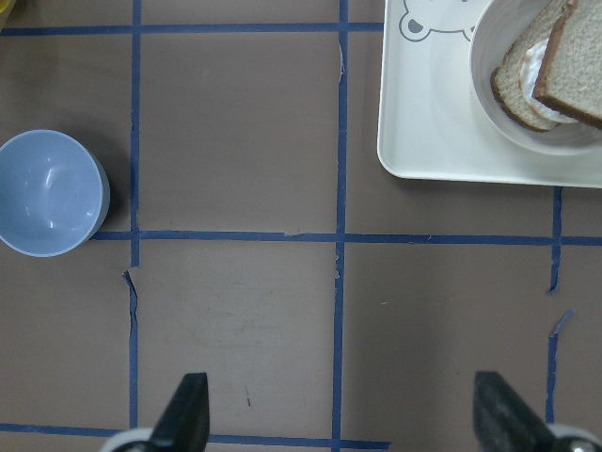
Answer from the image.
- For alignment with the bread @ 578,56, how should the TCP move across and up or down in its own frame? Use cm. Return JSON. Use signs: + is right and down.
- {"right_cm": 26.2, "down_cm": -19.6}
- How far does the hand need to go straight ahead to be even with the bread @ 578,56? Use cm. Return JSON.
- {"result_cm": 30.2}
